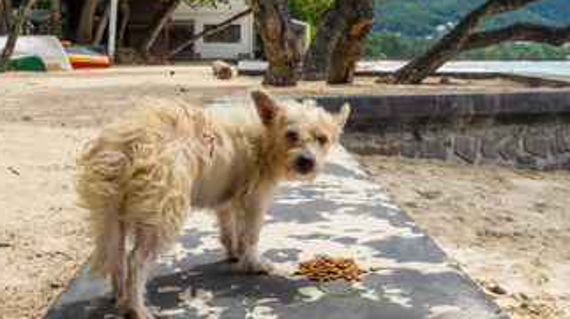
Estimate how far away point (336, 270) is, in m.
2.617
